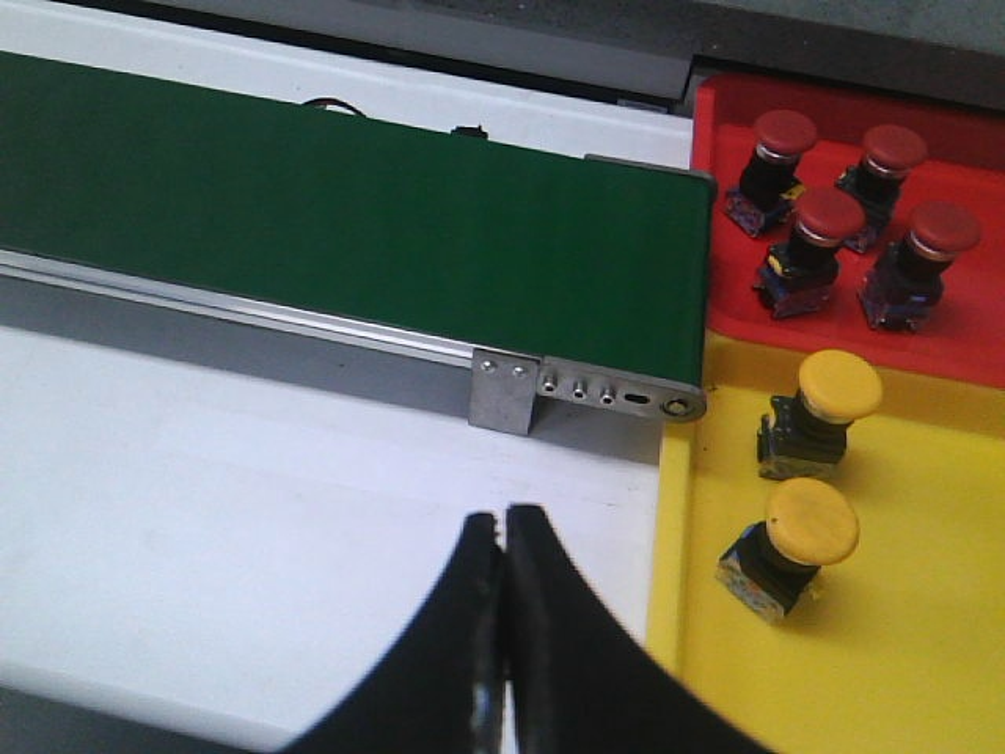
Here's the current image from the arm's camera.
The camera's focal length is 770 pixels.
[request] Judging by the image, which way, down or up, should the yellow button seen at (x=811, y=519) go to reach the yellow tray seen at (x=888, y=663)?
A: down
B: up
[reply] A
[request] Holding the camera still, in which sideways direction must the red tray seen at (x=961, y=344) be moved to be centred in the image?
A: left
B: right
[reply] A
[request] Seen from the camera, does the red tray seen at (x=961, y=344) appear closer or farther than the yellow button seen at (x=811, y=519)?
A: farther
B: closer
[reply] A
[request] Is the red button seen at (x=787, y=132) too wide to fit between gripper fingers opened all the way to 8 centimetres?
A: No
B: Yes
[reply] A
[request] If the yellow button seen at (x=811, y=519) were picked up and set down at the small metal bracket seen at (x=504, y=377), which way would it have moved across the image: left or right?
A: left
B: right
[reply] A
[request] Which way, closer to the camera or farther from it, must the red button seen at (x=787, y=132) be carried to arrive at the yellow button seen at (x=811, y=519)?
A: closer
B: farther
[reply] A
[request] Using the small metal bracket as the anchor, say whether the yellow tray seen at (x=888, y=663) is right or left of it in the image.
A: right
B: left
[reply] A
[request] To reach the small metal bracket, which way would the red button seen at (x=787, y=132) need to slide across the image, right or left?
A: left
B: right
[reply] A
